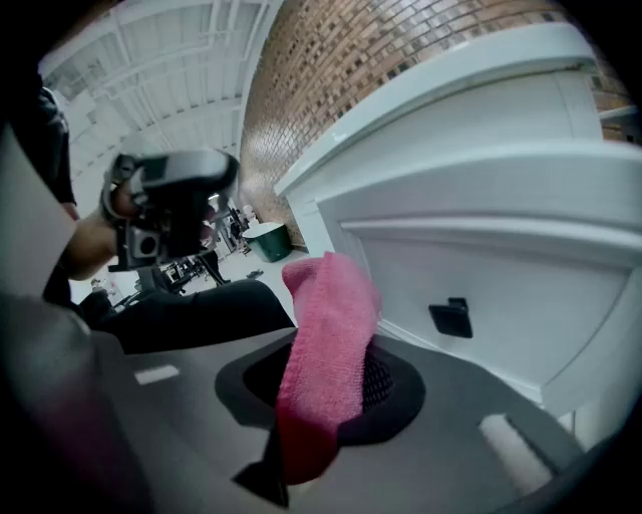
What is the distance between point column 263, row 134 and point column 227, row 133, measured point to point? Measure in cm.
Answer:
207.1 cm.
What's the camera depth reading for point column 227, row 133? Measure in cm.
Answer:
254.2 cm.
farther from camera: point column 353, row 363 or point column 311, row 127?
Answer:
Point column 311, row 127.
Depth to point column 299, row 257, please. Measure in cm.
Answer:
229.9 cm.
Nearer to camera: point column 396, row 143, or point column 199, row 240?
Answer:
Point column 199, row 240.
